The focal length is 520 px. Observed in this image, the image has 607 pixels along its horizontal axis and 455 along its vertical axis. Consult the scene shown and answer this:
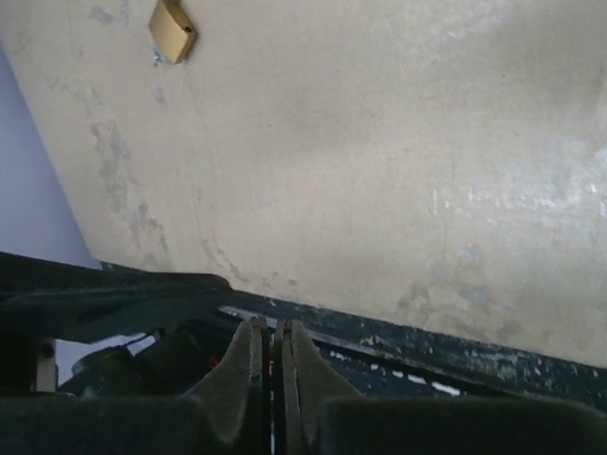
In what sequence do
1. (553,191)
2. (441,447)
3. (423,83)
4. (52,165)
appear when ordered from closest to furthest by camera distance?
(441,447) < (553,191) < (423,83) < (52,165)

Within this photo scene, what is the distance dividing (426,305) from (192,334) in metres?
0.29

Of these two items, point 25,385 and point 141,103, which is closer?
point 25,385

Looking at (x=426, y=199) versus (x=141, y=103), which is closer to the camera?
(x=426, y=199)

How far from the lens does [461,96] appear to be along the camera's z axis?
0.24 meters

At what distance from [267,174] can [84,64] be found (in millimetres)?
258

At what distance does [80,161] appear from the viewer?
60.1 centimetres

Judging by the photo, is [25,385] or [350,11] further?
[350,11]

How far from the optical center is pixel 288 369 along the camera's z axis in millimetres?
99

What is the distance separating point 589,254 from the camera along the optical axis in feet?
0.75

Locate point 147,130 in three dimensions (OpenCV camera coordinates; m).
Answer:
(-0.141, -0.087, 0.458)

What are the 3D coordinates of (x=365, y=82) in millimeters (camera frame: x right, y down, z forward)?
(33, -77, 274)

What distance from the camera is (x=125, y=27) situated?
0.41 m

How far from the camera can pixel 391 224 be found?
0.991 ft

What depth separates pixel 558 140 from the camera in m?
0.22

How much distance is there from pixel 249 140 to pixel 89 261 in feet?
1.61

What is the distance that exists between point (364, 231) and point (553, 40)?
151 mm

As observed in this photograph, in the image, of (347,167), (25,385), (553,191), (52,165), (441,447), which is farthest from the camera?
(52,165)

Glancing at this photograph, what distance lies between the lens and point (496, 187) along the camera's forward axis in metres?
0.25

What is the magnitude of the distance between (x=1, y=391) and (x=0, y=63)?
25.16 inches

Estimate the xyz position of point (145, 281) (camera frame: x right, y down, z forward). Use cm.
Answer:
(-5.2, 1.8, 16.6)

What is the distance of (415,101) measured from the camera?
0.848 feet

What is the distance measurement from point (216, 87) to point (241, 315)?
0.22m
